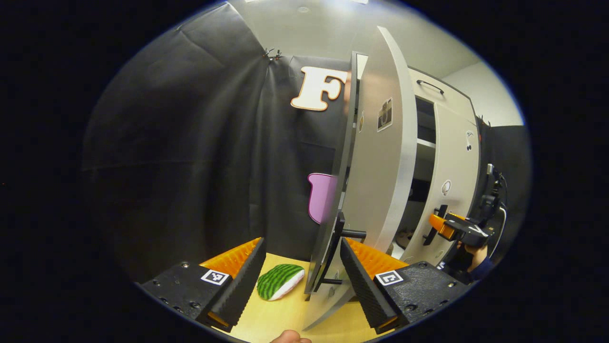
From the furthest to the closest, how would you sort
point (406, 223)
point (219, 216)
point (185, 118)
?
point (406, 223) → point (219, 216) → point (185, 118)

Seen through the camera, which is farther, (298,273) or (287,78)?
(287,78)

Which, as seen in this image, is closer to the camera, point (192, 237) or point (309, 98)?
point (192, 237)

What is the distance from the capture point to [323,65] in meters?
0.60

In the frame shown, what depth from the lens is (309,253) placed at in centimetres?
67.9

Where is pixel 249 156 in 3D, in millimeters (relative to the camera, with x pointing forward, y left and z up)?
(582, 223, 78)

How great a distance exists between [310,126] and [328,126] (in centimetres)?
7.3

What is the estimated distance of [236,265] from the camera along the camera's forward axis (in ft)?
0.27

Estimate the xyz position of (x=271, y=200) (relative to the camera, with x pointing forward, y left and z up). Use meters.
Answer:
(0.671, 0.149, -0.136)

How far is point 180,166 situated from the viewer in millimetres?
302

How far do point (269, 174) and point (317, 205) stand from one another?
0.863 ft

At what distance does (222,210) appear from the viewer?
18.58 inches

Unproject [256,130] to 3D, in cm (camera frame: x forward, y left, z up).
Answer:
(61.0, 20.5, 21.4)

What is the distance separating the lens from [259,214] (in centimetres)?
64.6

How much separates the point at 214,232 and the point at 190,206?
15.3 centimetres

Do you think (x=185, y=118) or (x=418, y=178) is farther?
(x=418, y=178)

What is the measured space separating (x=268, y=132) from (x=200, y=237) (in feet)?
1.80

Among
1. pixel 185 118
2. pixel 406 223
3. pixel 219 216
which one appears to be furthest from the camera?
pixel 406 223

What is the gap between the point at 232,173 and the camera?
509 millimetres

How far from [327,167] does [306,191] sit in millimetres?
149

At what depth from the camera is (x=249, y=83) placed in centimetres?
49.1

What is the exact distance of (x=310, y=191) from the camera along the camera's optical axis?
2.145 ft

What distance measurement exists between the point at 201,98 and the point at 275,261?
772 mm
